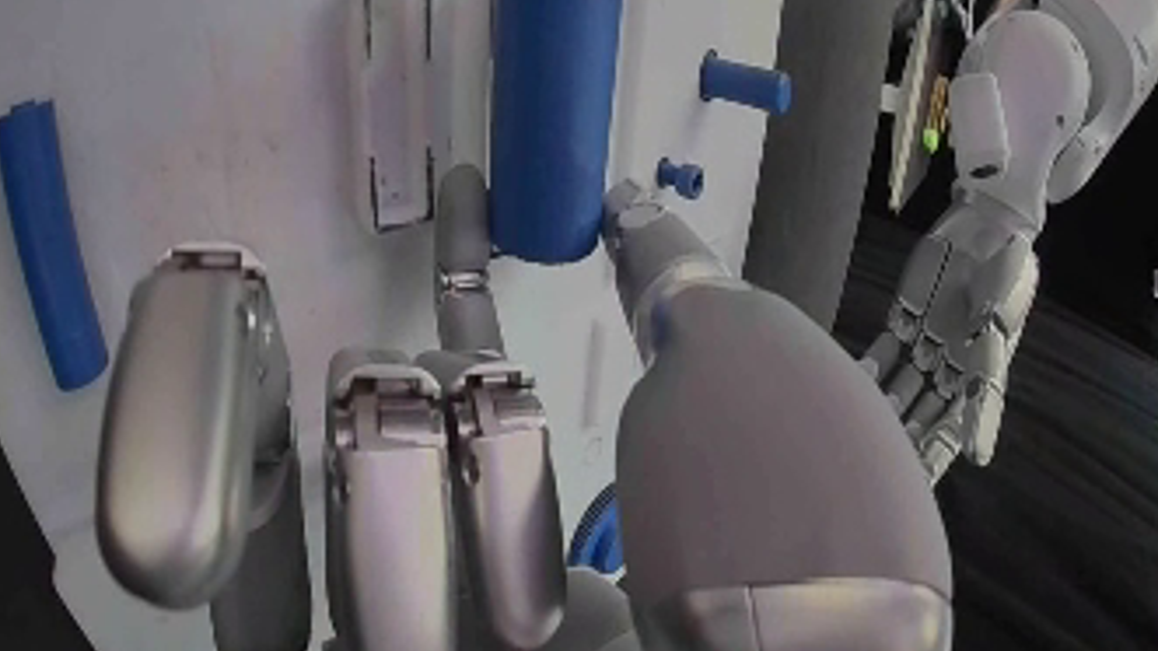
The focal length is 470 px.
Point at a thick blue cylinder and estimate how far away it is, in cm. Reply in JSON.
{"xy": [554, 33], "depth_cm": 10.6}
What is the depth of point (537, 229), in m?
0.123
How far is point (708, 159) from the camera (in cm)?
24.8
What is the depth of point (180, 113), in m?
0.087
